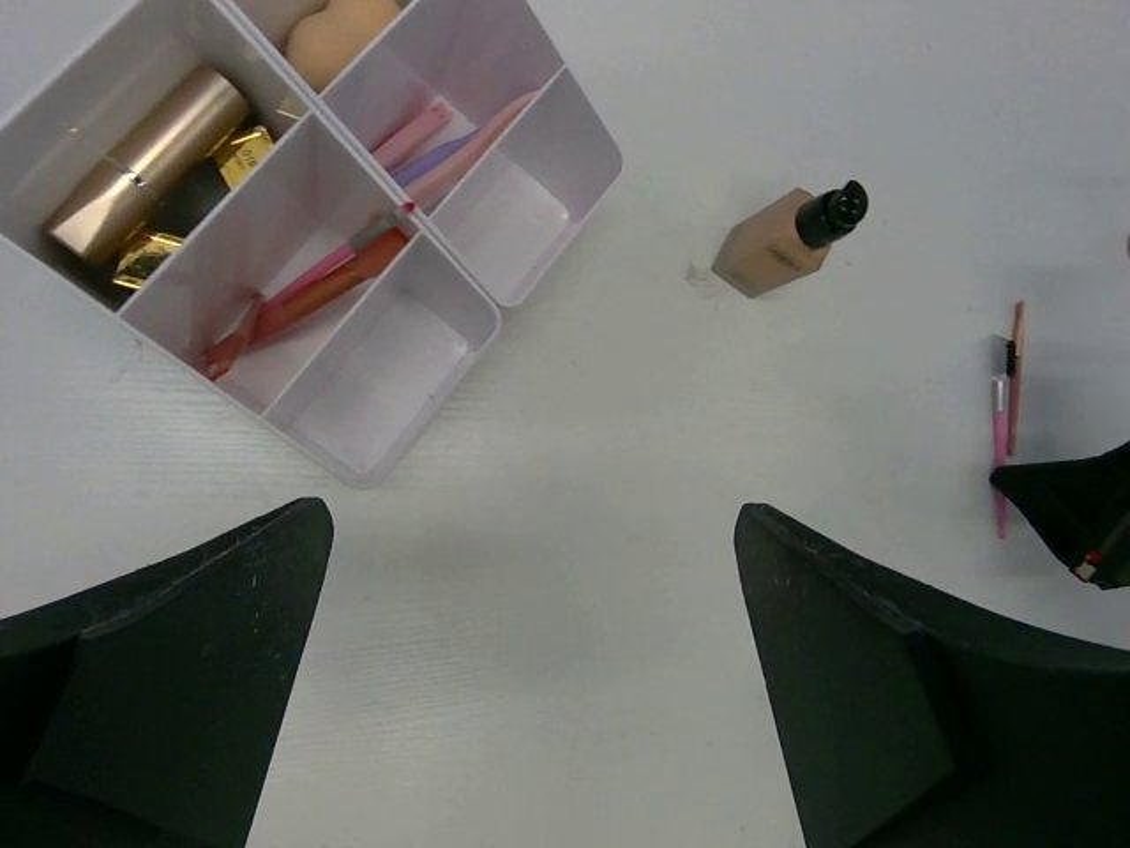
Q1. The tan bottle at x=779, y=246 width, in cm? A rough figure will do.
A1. Approximately 4 cm

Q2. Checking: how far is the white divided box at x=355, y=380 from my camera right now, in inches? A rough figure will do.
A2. Approximately 13 in

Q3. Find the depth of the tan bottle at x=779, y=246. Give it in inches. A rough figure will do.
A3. Approximately 14 in

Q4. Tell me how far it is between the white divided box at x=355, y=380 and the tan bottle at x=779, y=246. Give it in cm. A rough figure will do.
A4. Approximately 22 cm

